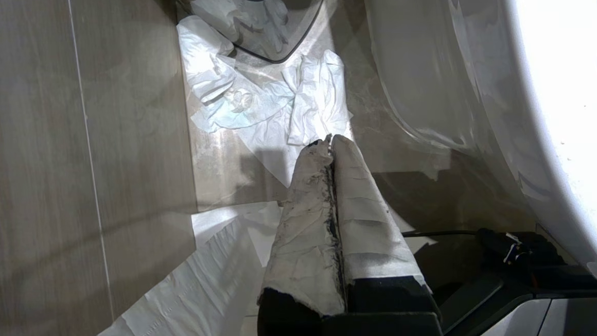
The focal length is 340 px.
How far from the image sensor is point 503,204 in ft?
1.911

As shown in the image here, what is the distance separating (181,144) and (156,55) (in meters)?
0.147

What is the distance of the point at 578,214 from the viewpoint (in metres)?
0.191

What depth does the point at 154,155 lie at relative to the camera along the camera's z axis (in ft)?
1.548

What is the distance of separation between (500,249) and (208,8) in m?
0.545

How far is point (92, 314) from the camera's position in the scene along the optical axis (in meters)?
0.319

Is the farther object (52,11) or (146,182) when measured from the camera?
(146,182)

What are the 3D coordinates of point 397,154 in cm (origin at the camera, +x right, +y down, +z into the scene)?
(17.1, -2.4, 58.7)

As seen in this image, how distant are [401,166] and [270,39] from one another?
0.308 metres

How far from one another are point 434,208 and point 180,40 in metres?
0.519

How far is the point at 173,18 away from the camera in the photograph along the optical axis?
557mm

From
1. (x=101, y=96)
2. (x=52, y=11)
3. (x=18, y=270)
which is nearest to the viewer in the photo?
(x=18, y=270)

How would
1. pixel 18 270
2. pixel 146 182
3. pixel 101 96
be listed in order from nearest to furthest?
pixel 18 270 → pixel 101 96 → pixel 146 182

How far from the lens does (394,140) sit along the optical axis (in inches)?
23.23

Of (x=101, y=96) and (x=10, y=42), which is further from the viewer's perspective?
(x=101, y=96)

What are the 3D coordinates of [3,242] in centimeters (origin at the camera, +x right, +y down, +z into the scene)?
(-20.5, 5.2, 23.1)

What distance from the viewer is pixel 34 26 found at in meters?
0.274

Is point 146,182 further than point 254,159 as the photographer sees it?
No

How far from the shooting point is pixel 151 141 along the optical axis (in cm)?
46.5

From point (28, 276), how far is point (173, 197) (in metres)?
0.272

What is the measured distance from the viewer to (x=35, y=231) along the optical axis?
0.259 m

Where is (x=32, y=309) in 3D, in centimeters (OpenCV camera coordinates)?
(-20.1, 10.7, 25.1)

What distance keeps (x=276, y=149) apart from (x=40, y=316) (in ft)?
1.313
